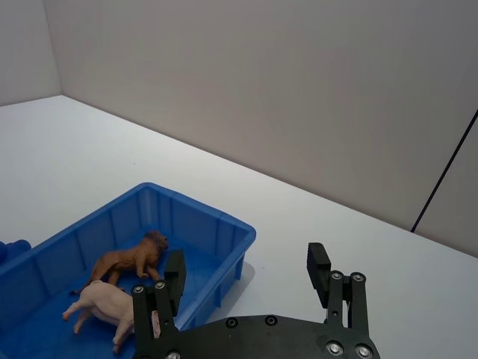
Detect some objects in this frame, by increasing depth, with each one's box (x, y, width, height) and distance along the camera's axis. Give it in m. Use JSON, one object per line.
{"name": "pink pig figurine", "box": [63, 280, 98, 74], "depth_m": 0.287}
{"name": "blue plastic object", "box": [0, 183, 255, 176], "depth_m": 0.297}
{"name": "brown lion figurine", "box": [71, 230, 97, 64], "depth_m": 0.348}

